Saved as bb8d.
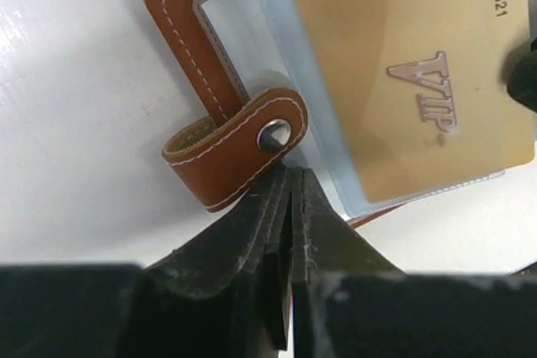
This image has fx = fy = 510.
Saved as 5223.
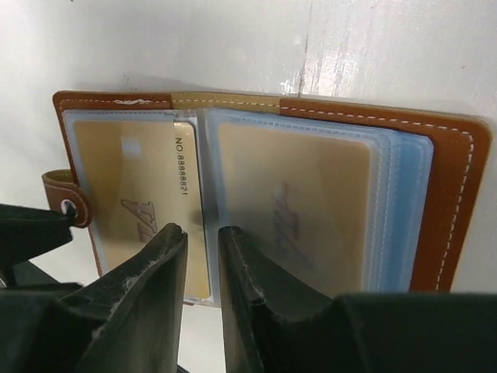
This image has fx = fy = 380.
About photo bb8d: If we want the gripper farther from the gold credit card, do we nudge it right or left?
left
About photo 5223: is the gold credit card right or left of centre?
left
